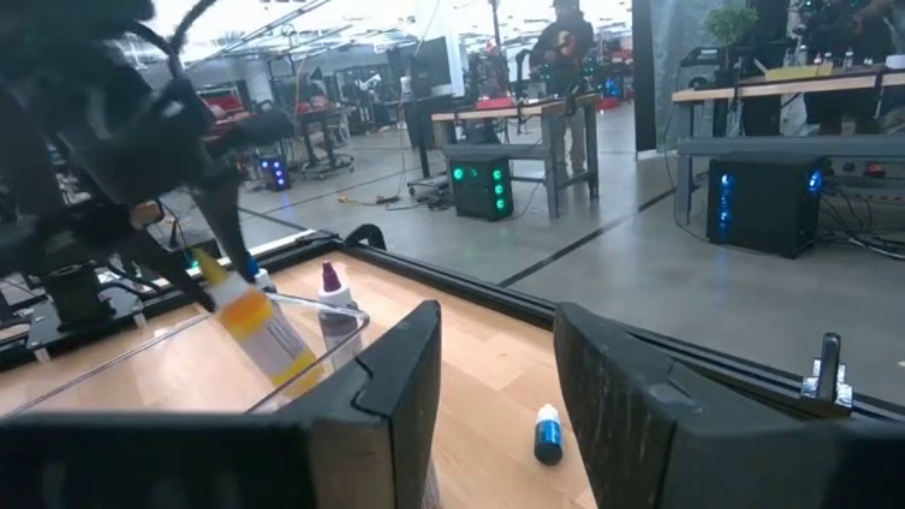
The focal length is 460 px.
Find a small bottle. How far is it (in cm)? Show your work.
Position in the image: (547, 429)
Edges: (548, 405), (548, 464)
Size in the image = 464 − 405 = 59 px
Actual size ≈ 4.2 cm
Distance = focal length × actual size / size in the image = 460 × 4.2 / 59 = 32.7 cm
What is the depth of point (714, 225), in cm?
250.0
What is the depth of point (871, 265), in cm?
211.7
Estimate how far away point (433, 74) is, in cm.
418.2
